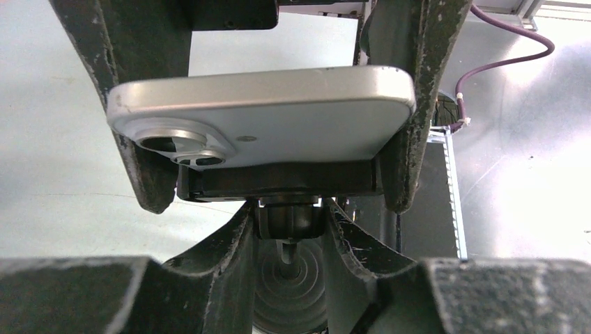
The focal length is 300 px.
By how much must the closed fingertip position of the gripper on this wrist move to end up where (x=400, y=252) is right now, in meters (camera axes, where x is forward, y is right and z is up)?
(0.157, 0.108, -0.069)

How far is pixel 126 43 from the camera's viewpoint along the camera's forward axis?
0.08 m

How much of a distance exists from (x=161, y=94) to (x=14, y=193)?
427 mm

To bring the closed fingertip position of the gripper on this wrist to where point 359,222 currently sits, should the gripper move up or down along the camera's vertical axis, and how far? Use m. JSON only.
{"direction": "down", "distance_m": 0.042}

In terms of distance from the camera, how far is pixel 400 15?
0.08 meters

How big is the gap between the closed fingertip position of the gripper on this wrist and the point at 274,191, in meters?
0.04

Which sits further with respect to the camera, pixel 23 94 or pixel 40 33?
pixel 40 33

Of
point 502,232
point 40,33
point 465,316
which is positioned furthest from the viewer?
point 40,33

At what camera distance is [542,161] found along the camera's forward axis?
376 mm

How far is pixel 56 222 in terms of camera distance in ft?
1.09

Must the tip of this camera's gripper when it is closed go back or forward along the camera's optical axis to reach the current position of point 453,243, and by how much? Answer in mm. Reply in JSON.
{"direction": "forward", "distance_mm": 164}

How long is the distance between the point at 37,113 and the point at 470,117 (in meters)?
0.62

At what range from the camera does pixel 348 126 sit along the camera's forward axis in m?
0.08

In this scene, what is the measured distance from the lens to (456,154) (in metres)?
0.38

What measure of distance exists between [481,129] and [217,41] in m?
0.44

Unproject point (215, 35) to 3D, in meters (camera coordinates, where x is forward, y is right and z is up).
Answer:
(0.537, -0.149, 0.239)

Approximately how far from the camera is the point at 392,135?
84 millimetres

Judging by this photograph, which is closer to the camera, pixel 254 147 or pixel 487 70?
pixel 254 147

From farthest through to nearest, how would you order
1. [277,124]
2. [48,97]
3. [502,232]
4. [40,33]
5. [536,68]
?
[40,33]
[536,68]
[48,97]
[502,232]
[277,124]

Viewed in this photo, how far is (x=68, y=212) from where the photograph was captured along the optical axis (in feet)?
1.11

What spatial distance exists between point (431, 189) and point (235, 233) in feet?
1.01

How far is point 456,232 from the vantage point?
320 mm

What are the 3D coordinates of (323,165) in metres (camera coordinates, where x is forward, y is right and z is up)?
(0.106, 0.009, 0.001)

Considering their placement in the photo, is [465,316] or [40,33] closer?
[465,316]

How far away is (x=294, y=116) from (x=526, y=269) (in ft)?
0.17

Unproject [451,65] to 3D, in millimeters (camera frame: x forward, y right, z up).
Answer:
(484, 251, 167)

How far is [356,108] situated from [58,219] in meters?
0.40
